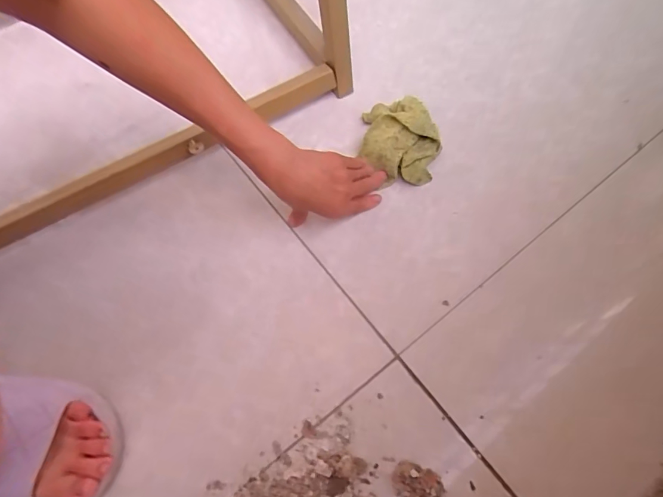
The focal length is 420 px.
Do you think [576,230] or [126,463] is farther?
[576,230]

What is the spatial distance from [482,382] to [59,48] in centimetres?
78.3

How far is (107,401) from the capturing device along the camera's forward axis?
0.448 meters

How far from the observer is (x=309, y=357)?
44.8 centimetres

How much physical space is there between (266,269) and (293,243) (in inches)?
1.78

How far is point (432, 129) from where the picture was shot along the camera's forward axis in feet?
1.676

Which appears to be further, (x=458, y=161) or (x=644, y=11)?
(x=644, y=11)

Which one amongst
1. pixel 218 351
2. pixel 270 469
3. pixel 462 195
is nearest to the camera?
pixel 270 469

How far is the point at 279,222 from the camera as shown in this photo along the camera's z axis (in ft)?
1.694

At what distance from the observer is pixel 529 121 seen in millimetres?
545

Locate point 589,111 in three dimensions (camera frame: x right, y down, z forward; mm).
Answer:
(355, -189, 548)

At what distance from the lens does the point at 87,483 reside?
0.421 metres

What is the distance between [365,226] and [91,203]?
0.340 m

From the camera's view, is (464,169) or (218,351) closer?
(218,351)

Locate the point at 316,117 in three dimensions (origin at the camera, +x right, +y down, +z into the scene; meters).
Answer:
(-0.018, -0.179, 0.570)

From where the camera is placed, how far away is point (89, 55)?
0.329m

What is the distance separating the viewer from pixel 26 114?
65.9 cm

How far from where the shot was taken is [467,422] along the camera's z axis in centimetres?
40.8

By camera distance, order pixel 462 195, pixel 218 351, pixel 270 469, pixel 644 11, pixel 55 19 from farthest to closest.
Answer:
1. pixel 644 11
2. pixel 462 195
3. pixel 218 351
4. pixel 270 469
5. pixel 55 19

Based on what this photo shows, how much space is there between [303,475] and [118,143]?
20.88 inches

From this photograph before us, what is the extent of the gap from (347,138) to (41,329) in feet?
1.382

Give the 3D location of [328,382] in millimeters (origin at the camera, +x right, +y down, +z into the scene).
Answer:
(-2, 140, 437)

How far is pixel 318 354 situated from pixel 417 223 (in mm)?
194
